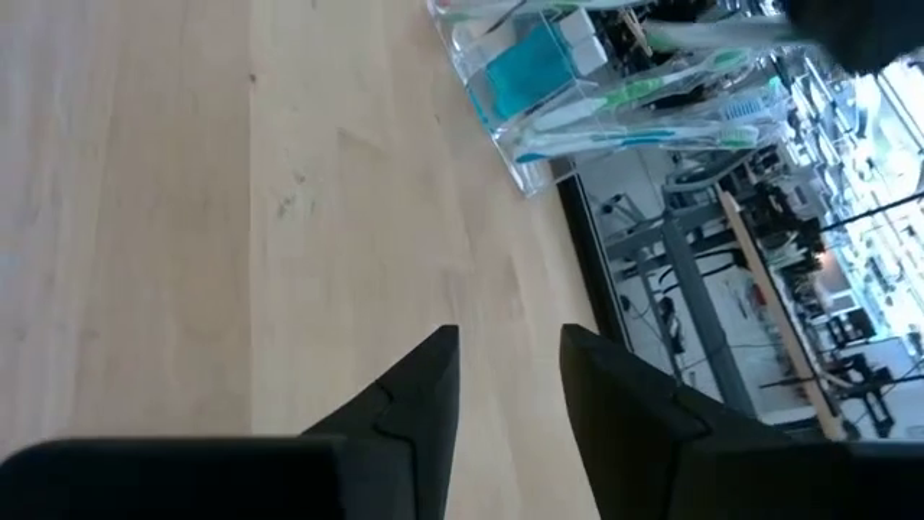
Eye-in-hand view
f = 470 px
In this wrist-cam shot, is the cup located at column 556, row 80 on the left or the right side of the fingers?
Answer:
right
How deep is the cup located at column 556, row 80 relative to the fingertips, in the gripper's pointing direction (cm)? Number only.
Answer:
28.4
